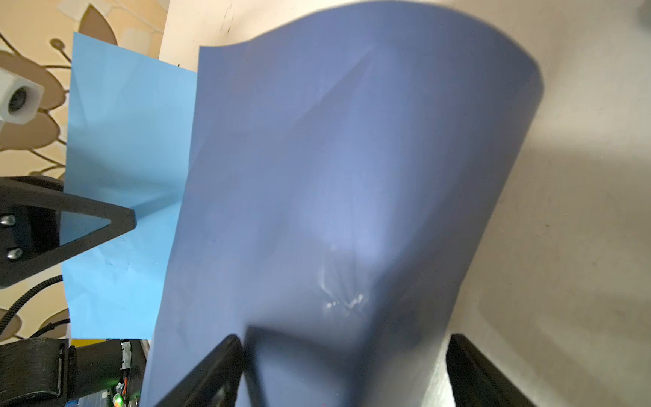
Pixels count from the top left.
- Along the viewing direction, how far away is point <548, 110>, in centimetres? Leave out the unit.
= 9.5
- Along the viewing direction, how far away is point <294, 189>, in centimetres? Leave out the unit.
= 7.0
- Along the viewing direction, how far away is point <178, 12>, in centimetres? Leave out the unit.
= 48.7
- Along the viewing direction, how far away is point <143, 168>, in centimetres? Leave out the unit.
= 21.7
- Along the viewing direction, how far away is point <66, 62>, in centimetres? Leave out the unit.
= 52.7
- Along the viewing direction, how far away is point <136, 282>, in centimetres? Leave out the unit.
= 22.5
